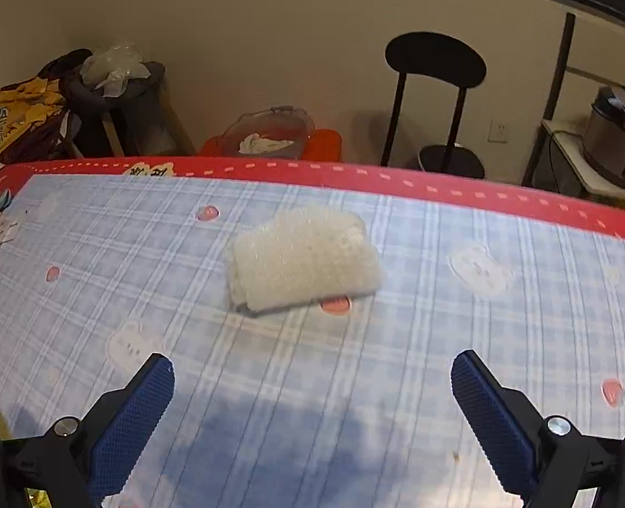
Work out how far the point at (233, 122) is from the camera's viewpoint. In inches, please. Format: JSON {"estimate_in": 47.2}
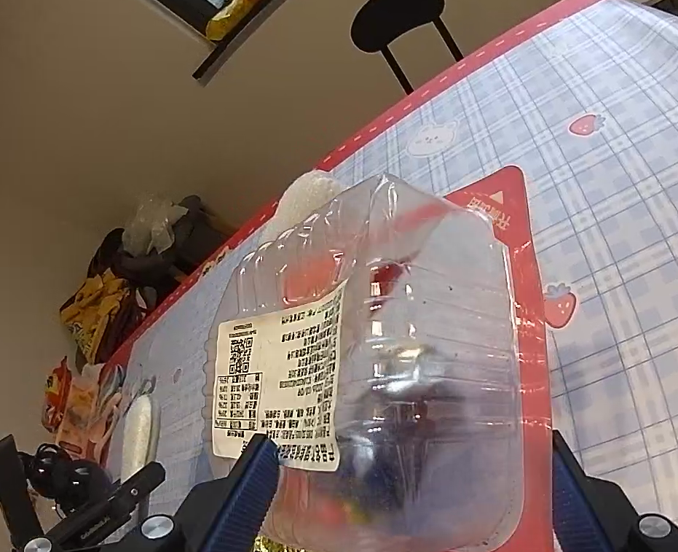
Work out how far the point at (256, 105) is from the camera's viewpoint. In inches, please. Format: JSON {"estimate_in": 51.5}
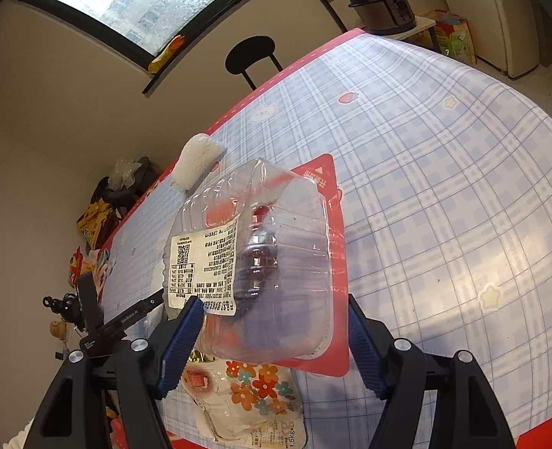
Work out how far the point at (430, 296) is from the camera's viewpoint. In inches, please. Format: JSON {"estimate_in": 5.7}
